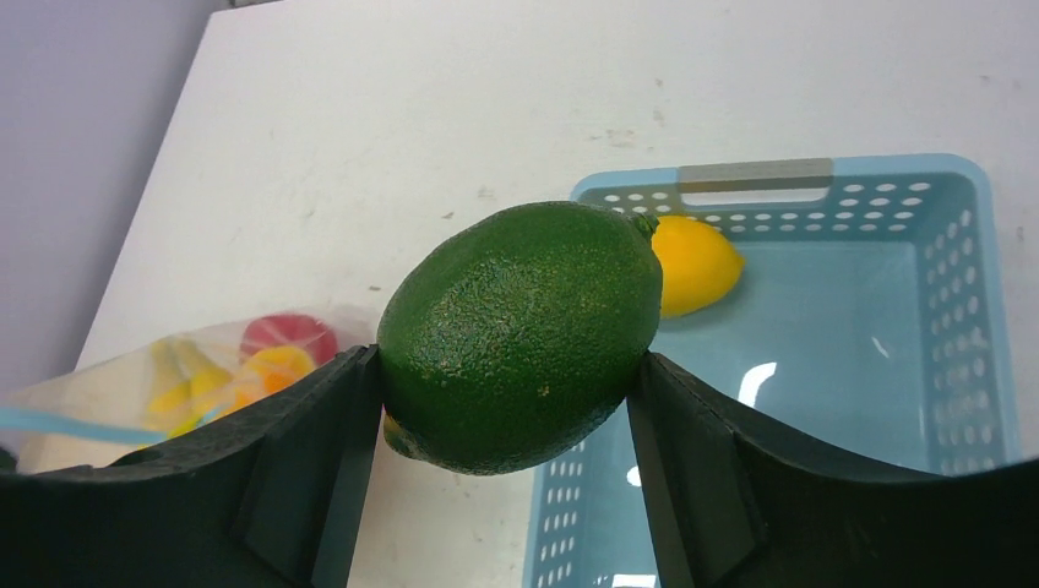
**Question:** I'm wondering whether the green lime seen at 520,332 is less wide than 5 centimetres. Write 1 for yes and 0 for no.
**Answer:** 0

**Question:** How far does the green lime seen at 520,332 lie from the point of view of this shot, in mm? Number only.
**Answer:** 118

